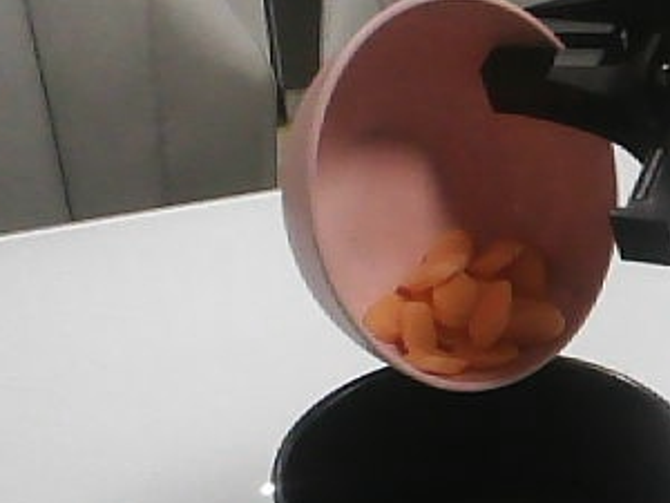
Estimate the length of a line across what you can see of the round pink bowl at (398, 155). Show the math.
Actual size ≈ 12.7 cm
Edges: (363, 28), (536, 367)
Apparent size = √((536 − 363)² + (367 − 28)²) = 381 px
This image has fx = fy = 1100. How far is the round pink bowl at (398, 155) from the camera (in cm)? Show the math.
Distance from the camera = focal length × actual size ÷ apparent size = 1100 × 12.7 ÷ 381 = 36.7 cm
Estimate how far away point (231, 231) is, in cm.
84.8
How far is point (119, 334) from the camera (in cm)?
71.3
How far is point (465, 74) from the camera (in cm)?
39.1
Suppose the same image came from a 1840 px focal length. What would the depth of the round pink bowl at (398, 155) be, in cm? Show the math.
Distance from the camera = focal length × actual size ÷ apparent size = 1840 × 12.7 ÷ 381 = 61.3 cm
